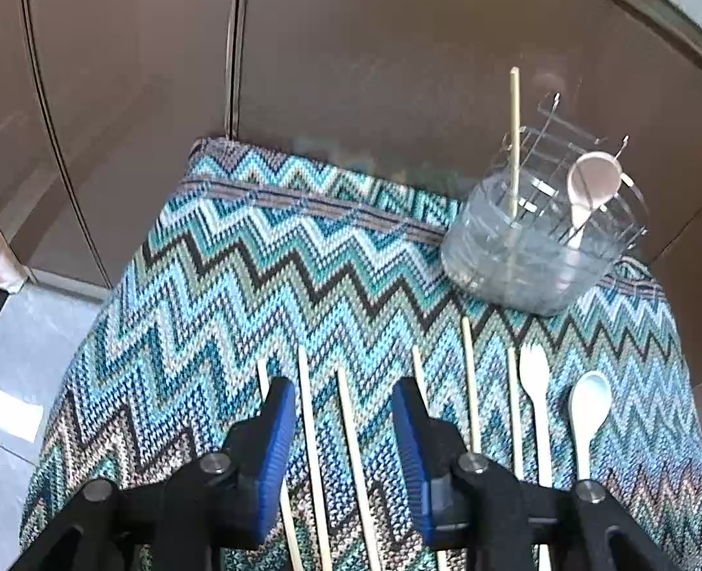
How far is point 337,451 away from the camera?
9.44 inches

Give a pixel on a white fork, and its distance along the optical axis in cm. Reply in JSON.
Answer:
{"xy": [536, 397], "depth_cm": 28.7}

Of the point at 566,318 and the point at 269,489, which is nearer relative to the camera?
the point at 269,489

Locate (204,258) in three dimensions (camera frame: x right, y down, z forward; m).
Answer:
(-0.114, -0.021, 0.297)

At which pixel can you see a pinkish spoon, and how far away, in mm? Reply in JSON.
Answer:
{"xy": [593, 186], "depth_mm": 273}

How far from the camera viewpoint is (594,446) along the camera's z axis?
0.275m

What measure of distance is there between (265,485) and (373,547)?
0.602 ft

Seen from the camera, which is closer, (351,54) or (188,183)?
(351,54)

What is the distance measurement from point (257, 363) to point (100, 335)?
0.117 metres

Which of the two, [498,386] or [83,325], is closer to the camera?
[498,386]

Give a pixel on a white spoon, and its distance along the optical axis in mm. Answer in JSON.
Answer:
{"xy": [588, 417], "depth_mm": 276}

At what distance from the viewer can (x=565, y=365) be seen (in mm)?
316

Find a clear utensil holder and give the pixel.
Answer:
(538,242)

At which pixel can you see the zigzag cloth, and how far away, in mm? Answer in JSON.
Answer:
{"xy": [234, 300], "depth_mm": 283}

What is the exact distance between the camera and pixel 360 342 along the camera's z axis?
0.288 m

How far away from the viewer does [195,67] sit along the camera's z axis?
31.4 centimetres

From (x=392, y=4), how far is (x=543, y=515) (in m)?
0.330

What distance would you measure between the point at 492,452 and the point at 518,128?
23.4 centimetres

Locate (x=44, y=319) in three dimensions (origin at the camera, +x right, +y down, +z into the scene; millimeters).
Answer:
(-676, 76, 685)

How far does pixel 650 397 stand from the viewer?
0.315 metres

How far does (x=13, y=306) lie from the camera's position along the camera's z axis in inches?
26.50

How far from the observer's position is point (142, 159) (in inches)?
16.18
